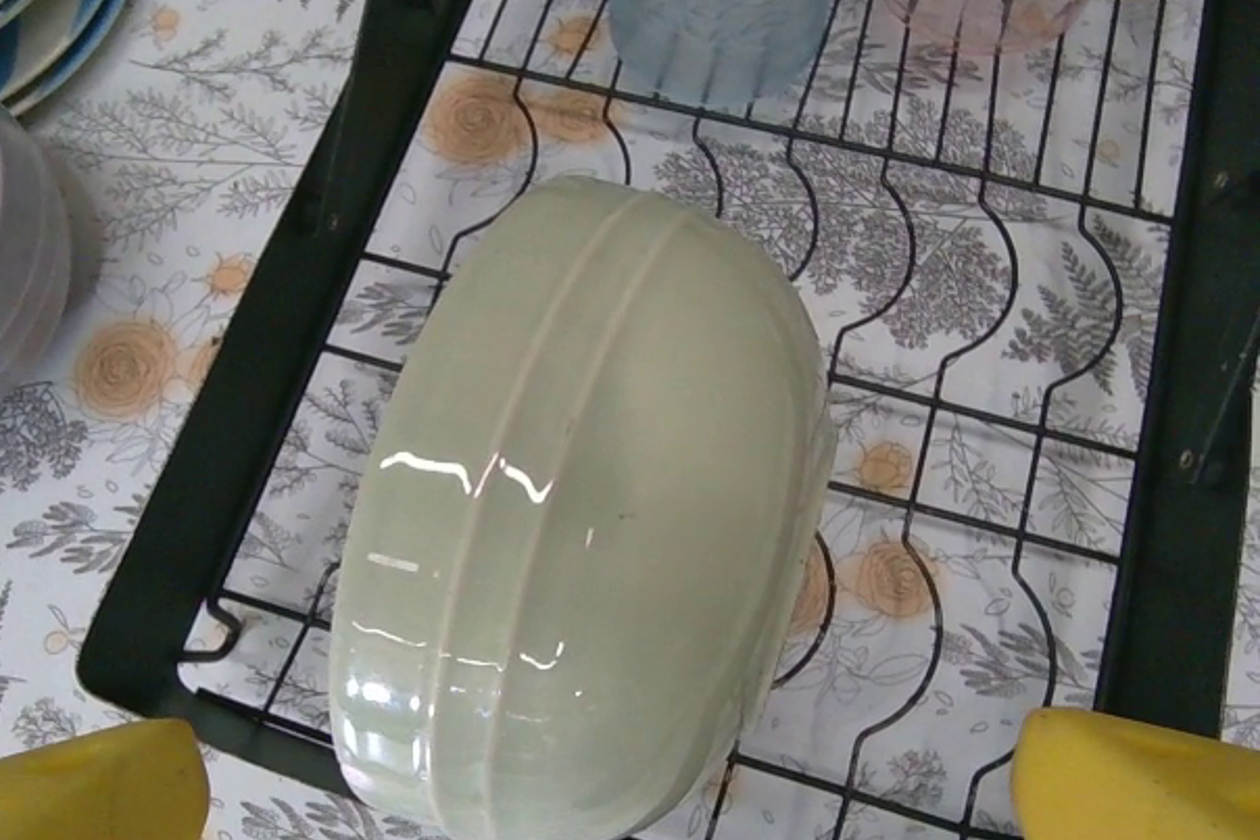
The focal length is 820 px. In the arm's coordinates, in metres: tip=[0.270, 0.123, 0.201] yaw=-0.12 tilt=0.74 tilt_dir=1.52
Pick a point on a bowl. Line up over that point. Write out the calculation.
Bowl: pixel (585, 517)
Spot straight below the gripper: (622, 734)
Gap right in the image ≈ -0.005 m
Gap up in the image ≈ 0.033 m
Image right, in the arm's axes = (cos(yaw), sin(yaw)) = (cos(-0.12), sin(-0.12)) = (0.993, -0.120)
Image up, in the arm's axes = (-sin(yaw), cos(yaw)) = (0.120, 0.993)
Move = gap right × image right + gap up × image up = -0.005 × (0.993, -0.120) + 0.033 × (0.120, 0.993) = (-0.001, 0.033) m
Target = tip + move = (0.270, 0.123) + (-0.001, 0.033) = (0.269, 0.156) m
Distance to move = √((-0.001)² + 0.033²) = 0.033 m
Lined up already (within 0.02 m)? 0.033 ≥ 0.02, so no
